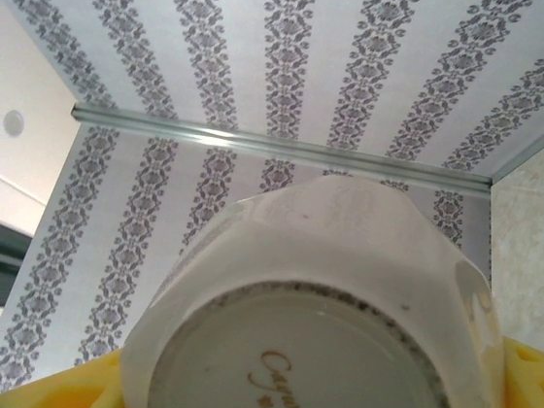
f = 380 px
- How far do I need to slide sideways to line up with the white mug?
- Right: 0.1 cm.
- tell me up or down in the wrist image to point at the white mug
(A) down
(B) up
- B
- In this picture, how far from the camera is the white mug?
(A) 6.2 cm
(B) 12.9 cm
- A
